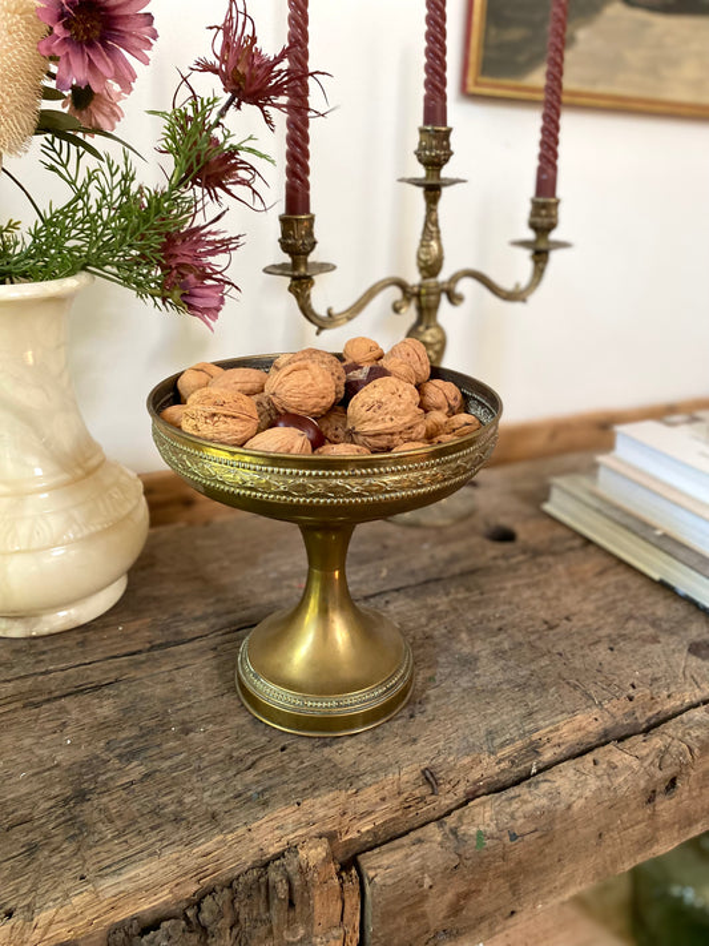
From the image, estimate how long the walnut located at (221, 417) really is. 4.0 cm.
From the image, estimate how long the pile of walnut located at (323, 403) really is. 17.2 cm.
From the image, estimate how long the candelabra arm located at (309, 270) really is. 10.2 cm.
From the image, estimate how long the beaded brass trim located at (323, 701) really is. 9.5 cm.
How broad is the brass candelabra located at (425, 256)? 22.9 cm.
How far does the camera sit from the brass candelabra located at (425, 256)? 81.6 cm.
